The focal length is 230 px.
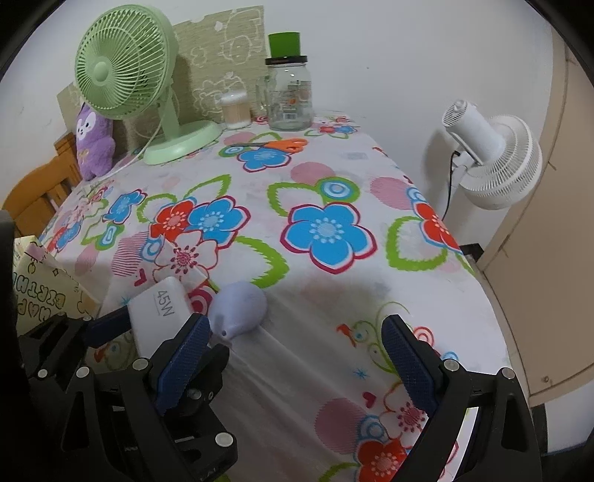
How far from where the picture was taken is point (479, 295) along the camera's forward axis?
14.1cm

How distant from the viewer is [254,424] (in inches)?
4.01

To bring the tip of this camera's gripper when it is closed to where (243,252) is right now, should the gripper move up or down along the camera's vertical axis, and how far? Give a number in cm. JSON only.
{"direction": "up", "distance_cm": 3.7}

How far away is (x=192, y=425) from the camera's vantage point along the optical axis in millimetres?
68

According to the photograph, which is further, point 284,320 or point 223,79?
point 223,79

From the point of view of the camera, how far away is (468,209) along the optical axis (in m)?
0.754

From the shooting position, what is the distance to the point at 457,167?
1.391 ft

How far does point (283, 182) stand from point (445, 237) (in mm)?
182

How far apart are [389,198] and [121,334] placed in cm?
28.5

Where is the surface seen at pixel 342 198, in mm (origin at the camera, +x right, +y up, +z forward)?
(49, 57, 226)

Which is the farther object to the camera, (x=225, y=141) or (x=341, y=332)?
(x=225, y=141)

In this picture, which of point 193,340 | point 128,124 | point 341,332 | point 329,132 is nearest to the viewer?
point 193,340

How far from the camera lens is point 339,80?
40.2cm

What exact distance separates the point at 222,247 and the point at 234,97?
343mm

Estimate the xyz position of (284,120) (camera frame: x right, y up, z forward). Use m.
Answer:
(-0.018, 0.229, 0.345)

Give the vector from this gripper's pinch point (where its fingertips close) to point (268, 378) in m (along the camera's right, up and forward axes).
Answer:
(-0.017, -0.038, -0.008)

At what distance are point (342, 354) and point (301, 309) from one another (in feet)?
0.135

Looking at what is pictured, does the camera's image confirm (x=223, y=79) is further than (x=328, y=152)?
Yes

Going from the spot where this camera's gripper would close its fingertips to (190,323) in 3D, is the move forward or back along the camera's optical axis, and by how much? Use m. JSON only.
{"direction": "back", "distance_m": 0.032}

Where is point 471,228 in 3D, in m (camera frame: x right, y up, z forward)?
(0.840, 0.122, 0.844)

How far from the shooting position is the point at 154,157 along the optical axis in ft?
1.104

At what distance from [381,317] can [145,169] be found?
42.5 centimetres

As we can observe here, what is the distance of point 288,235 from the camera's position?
19.5cm

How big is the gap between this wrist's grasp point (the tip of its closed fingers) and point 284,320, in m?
0.019

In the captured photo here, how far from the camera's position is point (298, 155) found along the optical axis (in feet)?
0.965

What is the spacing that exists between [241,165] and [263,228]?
13.5 cm

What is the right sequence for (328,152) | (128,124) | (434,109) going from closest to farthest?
(328,152) < (128,124) < (434,109)
